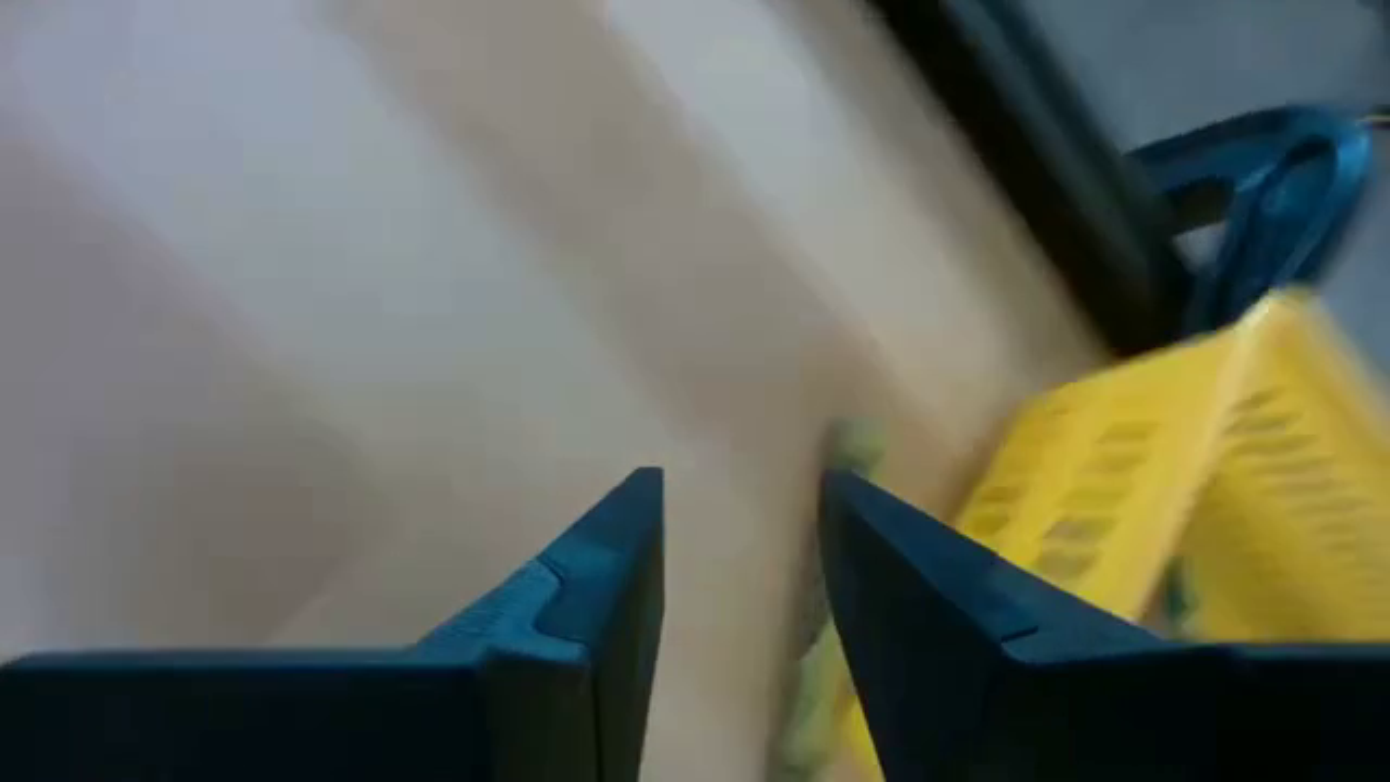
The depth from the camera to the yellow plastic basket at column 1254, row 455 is fifteen centimetres.
